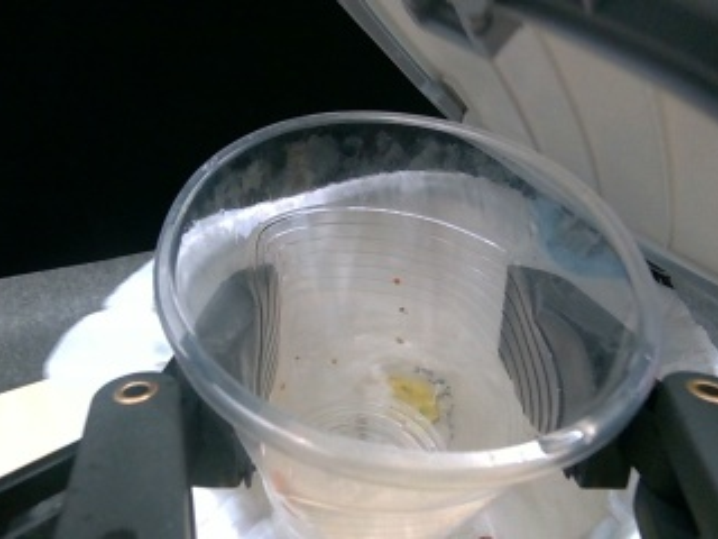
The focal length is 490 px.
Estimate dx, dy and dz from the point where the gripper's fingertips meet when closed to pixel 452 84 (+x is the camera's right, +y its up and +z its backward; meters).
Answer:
(0.035, 0.089, -0.105)

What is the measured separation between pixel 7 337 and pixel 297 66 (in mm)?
950

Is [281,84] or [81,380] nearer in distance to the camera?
[81,380]

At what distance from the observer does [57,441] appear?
379 mm

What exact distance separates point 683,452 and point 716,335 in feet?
5.736

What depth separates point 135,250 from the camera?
128.7 cm

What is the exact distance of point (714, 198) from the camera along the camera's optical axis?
144 millimetres

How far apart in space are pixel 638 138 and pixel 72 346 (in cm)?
20.9

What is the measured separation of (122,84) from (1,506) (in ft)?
3.544

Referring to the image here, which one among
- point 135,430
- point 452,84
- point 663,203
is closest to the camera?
point 135,430

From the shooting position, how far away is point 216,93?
1.068 m

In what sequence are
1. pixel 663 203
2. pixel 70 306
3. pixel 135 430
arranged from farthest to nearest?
pixel 70 306, pixel 663 203, pixel 135 430

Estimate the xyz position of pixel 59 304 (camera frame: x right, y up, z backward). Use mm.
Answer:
(-781, -91, -1244)

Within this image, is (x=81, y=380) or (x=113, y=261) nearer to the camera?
(x=81, y=380)

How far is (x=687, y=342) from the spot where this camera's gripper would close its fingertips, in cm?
15.4

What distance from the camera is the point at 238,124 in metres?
1.152

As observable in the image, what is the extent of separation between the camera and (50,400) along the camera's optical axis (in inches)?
15.84

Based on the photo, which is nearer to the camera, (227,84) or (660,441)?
(660,441)

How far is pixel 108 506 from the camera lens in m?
0.049

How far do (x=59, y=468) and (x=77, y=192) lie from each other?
1.209 meters

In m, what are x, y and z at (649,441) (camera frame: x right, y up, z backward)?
(0.042, -0.025, -0.071)

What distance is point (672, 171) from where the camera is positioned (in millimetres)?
150

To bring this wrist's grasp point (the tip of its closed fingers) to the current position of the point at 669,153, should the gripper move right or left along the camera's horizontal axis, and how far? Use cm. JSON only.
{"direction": "right", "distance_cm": 8.4}

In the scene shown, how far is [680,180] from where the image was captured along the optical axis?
0.150 metres

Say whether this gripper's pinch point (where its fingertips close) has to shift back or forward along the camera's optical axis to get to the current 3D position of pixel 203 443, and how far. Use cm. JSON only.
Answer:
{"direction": "back", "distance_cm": 4.0}

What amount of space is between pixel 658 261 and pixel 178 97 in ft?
3.419

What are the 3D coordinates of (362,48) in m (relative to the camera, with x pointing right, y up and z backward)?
(0.007, 0.521, -1.147)
